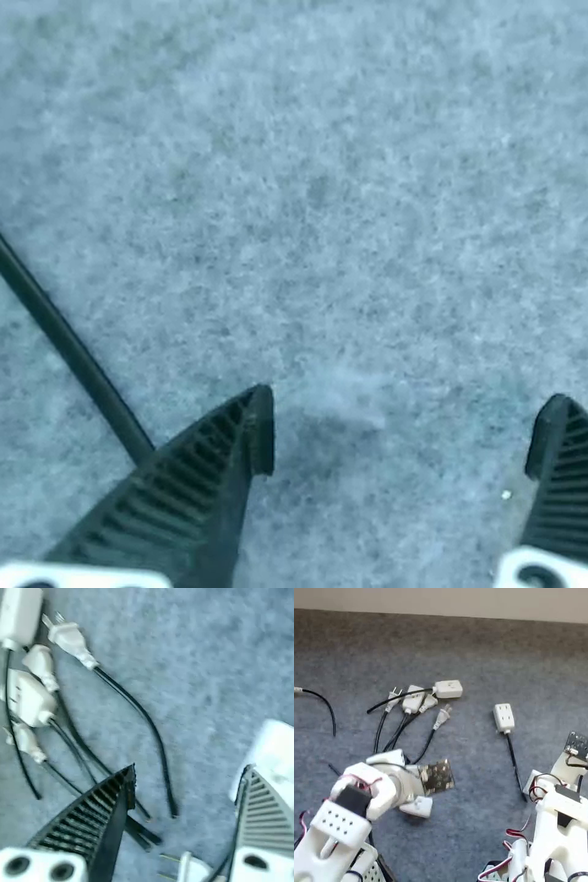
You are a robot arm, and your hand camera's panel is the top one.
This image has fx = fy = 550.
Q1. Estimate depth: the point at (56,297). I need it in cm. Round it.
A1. 13 cm.

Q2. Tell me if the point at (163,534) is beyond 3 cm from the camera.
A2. Yes.

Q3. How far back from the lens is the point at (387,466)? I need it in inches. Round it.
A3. 5 in.

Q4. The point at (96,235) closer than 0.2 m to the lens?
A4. Yes.

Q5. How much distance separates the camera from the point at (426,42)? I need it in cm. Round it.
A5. 12 cm.

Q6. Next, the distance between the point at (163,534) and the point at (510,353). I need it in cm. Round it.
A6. 8 cm.

